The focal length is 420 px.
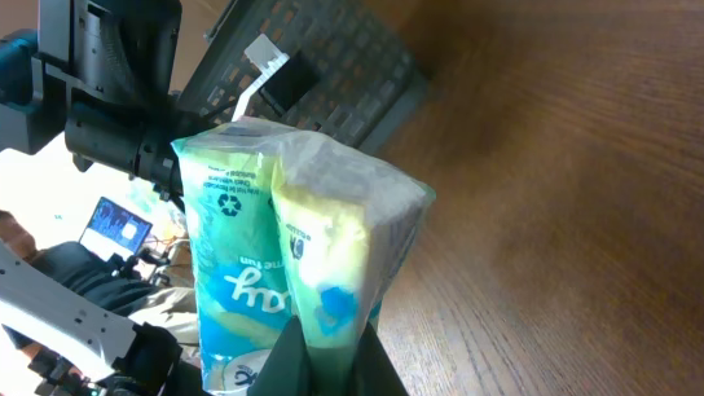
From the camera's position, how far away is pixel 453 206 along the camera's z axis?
400mm

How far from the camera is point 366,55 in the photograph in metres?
0.558

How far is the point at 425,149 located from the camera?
51.5 centimetres

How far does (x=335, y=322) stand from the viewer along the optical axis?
0.247ft

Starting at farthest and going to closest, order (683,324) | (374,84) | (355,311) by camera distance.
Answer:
1. (374,84)
2. (683,324)
3. (355,311)

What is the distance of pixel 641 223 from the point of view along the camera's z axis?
0.794 feet

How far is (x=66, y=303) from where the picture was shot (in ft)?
1.497

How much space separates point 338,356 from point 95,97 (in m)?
0.255

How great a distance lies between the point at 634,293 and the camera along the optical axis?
0.735 feet

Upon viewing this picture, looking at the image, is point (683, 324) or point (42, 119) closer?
point (683, 324)

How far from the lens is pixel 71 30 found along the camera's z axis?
0.747 ft

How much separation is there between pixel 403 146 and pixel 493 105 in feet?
0.507

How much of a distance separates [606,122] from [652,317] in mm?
148

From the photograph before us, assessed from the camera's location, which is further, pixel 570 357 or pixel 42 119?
pixel 42 119

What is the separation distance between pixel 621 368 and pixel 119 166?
0.313 meters

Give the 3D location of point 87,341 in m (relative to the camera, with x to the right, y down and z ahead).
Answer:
(-0.297, 0.161, 0.456)

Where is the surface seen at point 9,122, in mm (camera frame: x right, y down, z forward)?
(-213, -47, 246)

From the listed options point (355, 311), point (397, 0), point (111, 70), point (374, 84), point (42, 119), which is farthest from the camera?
point (397, 0)

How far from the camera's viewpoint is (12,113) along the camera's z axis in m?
0.242

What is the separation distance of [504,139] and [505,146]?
0.012 metres

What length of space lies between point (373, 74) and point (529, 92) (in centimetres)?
23.3

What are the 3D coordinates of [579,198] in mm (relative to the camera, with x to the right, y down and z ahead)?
(150, 0, 286)

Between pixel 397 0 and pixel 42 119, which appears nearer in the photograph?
pixel 42 119
